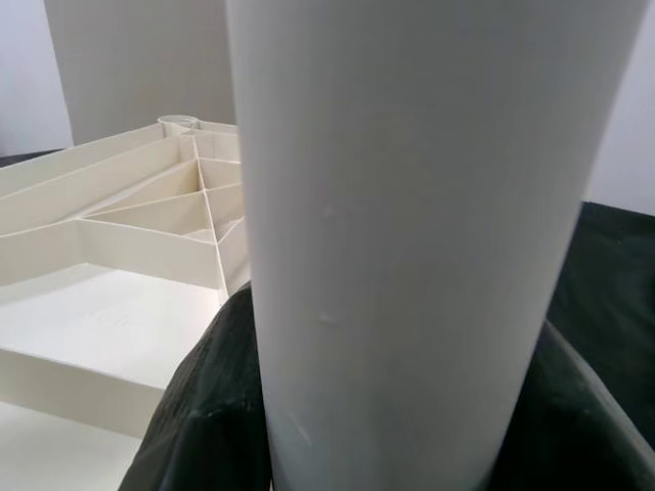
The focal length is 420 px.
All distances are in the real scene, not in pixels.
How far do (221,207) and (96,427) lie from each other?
200 mm

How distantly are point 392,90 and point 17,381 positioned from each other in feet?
0.694

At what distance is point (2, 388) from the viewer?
180 millimetres

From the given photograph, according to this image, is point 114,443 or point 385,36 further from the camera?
point 114,443

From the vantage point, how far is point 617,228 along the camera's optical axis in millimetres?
428

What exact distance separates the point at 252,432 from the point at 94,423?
163mm

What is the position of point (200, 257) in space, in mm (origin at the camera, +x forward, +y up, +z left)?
(275, -11, 85)

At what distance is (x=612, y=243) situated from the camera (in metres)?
0.428

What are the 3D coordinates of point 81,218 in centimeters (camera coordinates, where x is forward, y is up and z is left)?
(28.3, 1.5, 17.0)

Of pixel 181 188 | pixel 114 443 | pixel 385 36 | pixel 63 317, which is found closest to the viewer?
pixel 385 36

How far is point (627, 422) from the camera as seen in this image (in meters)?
0.057

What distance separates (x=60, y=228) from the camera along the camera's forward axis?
0.289 m

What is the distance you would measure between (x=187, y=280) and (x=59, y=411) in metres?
0.117

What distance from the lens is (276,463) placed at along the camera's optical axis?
0.203 feet

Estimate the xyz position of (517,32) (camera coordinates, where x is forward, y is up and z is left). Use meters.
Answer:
(0.040, 0.020, -0.018)

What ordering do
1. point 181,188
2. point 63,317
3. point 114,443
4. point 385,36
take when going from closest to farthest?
point 385,36
point 114,443
point 63,317
point 181,188

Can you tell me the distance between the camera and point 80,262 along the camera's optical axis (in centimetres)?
29.2

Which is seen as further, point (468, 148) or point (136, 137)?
point (136, 137)

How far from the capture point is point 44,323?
0.757 ft

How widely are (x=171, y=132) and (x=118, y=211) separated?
212mm

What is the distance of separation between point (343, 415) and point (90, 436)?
16.9 cm

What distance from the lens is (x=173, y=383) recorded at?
0.062 meters
